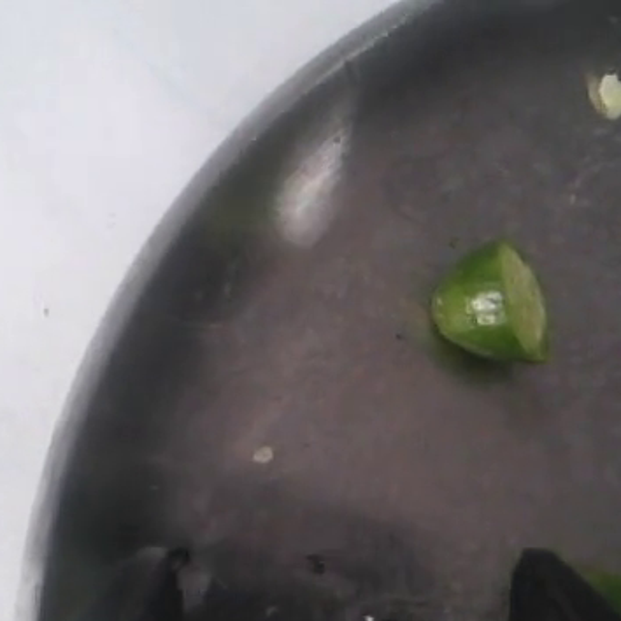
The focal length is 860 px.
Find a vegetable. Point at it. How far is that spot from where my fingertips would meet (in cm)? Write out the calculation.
Where the fingertips would meet: pixel (349, 612), depth ≈ 12.0 cm
Vegetable: pixel (486, 307), depth ≈ 15.0 cm
Forward = object depth − fingertip depth = 15.0 − 12.0 = 3.0 cm
Right of the fingertips ≈ 2.4 cm
Down from the fingertips ≈ -4.5 cm
Straight-line distance = √(forward² + right² + down²) = √(3.0² + 2.4² + (-4.5)²) = 5.9 cm
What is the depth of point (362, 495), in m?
0.158
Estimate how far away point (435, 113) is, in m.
0.165
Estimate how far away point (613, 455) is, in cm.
16.8
